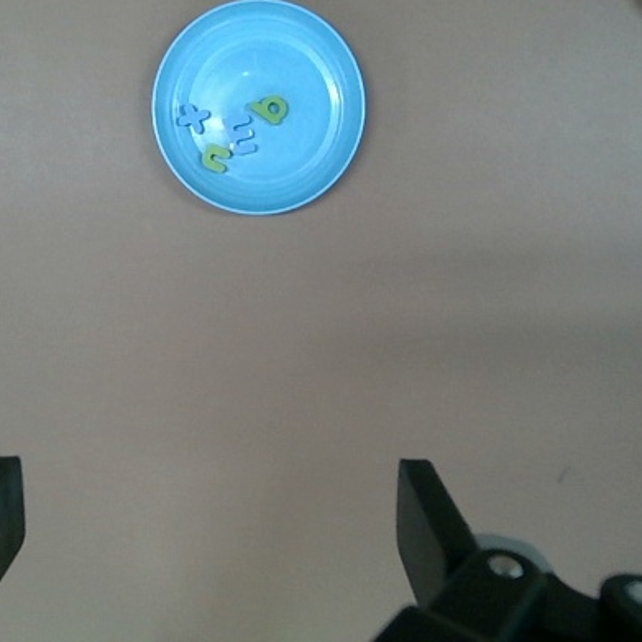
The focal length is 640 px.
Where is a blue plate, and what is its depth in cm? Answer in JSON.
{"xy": [256, 91], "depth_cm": 61.1}
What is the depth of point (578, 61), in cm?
60.7
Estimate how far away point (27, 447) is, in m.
0.662
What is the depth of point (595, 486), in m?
0.656
